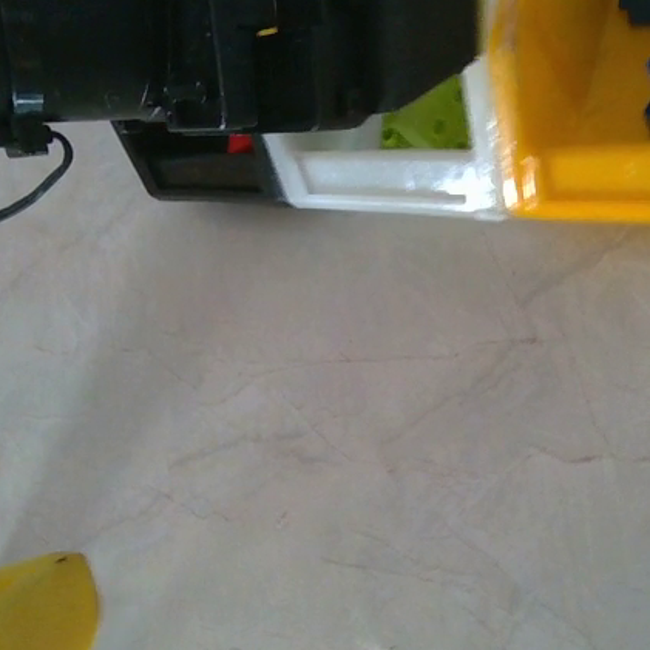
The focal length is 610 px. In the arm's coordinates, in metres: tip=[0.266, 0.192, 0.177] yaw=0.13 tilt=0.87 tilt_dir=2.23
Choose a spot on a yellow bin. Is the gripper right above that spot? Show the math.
Yellow bin: at (582, 158)
Spot straight below the gripper: (608, 540)
Offset right in the image ~ 0.016 m (as if seen from straight overhead; perspective puts the point's pixel left of the landing spot)
Offset up in the image ~ 0.131 m
Image right, in the arm's axes = (cos(yaw), sin(yaw)) = (cos(0.13), sin(0.13)) = (0.992, 0.130)
Image up, in the arm's axes = (-sin(yaw), cos(yaw)) = (-0.130, 0.992)
Move = offset right * image right + offset up * image up = 0.016 * (0.992, 0.130) + 0.131 * (-0.130, 0.992) = (-0.001, 0.132) m
Goal = tip + move = (0.266, 0.192) + (-0.001, 0.132) = (0.265, 0.324) m
Distance to move = sqrt((-0.001)**2 + 0.132**2) = 0.132 m
Lined up (within 0.02 m)? 0.132 >= 0.02, so no
